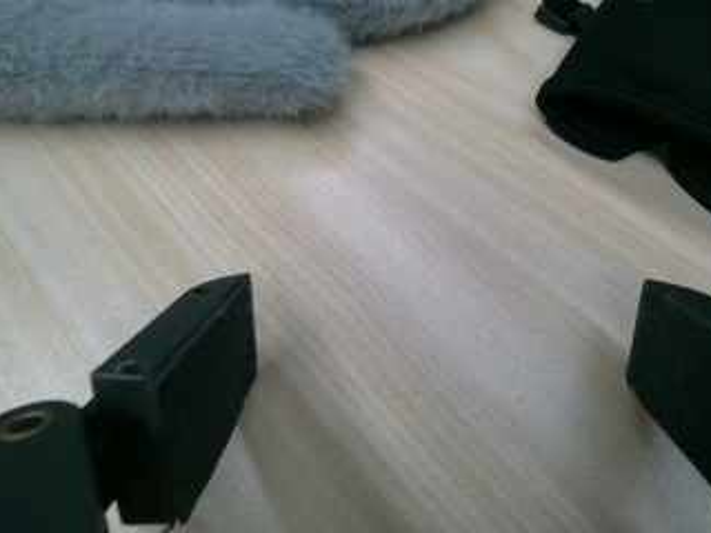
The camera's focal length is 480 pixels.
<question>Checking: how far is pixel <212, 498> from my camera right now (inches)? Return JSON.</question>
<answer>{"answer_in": 3.8}</answer>
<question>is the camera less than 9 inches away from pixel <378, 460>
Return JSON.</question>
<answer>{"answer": true}</answer>
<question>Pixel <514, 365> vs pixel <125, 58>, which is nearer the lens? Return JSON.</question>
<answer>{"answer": "pixel <514, 365>"}</answer>
